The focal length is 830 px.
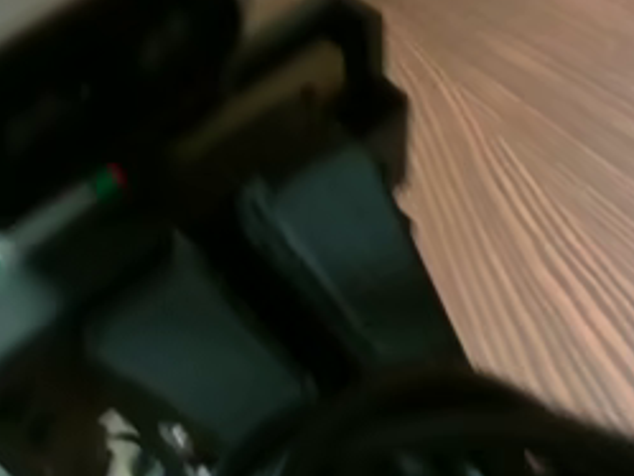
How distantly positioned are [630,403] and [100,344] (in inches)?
10.15

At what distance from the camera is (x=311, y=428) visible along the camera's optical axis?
0.351 feet

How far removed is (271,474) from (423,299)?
0.110 ft

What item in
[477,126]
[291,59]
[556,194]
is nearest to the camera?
[291,59]

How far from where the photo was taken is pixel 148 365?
0.369 ft

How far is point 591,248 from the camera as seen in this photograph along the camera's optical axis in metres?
0.379

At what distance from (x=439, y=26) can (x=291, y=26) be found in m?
0.487

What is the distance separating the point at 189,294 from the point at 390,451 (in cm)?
3.5

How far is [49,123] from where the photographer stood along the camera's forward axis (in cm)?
8.3

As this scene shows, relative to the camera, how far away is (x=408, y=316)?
0.387 feet

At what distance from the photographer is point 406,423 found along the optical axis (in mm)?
107

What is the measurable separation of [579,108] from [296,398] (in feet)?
1.186

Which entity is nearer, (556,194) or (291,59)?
(291,59)

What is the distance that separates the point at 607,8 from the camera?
467mm

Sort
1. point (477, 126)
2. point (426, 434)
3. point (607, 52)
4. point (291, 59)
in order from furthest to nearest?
point (477, 126)
point (607, 52)
point (291, 59)
point (426, 434)

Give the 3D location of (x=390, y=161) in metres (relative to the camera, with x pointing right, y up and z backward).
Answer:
(0.014, 0.015, -0.163)

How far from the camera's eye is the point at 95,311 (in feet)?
0.377

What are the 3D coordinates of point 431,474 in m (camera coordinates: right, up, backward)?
(0.013, -0.027, -0.098)

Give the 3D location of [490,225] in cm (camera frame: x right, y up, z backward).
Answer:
(8.7, 0.7, -44.2)

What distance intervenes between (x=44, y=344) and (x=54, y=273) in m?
0.011

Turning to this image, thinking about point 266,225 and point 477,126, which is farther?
point 477,126

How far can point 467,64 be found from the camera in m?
0.551

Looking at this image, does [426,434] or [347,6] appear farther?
[347,6]
